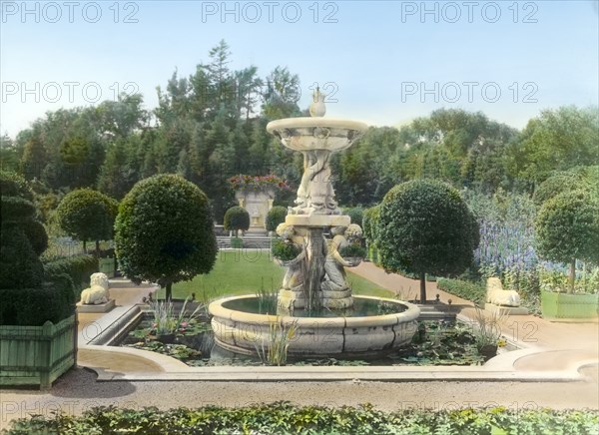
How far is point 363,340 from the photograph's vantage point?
8438 mm

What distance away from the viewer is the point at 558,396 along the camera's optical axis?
655 centimetres

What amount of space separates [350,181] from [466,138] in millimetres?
10007

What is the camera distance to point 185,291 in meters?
16.9

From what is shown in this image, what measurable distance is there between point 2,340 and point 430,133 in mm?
48218

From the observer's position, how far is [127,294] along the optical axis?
629 inches

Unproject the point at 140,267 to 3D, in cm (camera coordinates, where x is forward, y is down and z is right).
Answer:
(1329, 112, -353)

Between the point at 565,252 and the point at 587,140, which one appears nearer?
the point at 565,252

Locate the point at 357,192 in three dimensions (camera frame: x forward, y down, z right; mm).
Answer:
(44094, -1873, 4296)

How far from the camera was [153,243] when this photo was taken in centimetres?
1316

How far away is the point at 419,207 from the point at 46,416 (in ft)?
34.0

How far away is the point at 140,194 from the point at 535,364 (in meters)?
8.94

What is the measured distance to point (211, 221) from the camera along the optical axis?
13.9 m

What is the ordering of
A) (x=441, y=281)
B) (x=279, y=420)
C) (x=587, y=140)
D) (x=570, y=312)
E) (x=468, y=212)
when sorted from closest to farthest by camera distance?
1. (x=279, y=420)
2. (x=570, y=312)
3. (x=468, y=212)
4. (x=441, y=281)
5. (x=587, y=140)

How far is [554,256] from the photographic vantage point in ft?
41.6

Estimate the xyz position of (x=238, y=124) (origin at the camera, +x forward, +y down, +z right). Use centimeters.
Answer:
(4850, -755, -497)

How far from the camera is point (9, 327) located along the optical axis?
257 inches

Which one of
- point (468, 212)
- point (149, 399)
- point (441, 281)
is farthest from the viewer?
point (441, 281)

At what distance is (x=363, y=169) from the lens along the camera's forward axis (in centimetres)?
4409

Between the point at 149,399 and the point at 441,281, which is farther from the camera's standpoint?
the point at 441,281

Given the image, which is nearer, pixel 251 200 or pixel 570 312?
pixel 570 312

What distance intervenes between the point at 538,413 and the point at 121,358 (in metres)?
5.21

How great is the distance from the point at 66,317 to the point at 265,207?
108 ft
